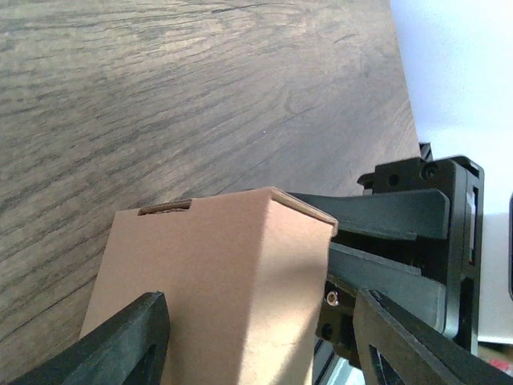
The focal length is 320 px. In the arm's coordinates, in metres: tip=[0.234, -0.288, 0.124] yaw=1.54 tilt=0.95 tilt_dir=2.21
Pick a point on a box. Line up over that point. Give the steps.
Box: pixel (237, 261)
Going straight down, the gripper lands at: (261, 309)
Error right in the picture ~ -0.013 m
Error up in the picture ~ 0.016 m
Picture right, in the arm's axes = (cos(yaw), sin(yaw)) = (cos(1.54), sin(1.54)) = (0.031, 1.000)
Picture up, in the arm's axes = (-sin(yaw), cos(yaw)) = (-1.000, 0.031)
Move = error right * picture right + error up * picture up = -0.013 * (0.031, 1.000) + 0.016 * (-1.000, 0.031) = (-0.016, -0.013) m
Target = tip + move = (0.234, -0.288) + (-0.016, -0.013) = (0.218, -0.301) m
Distance to move = sqrt((-0.016)**2 + (-0.013)**2) = 0.021 m
Lined up before the move (within 0.02 m)? 0.021 >= 0.02, so no
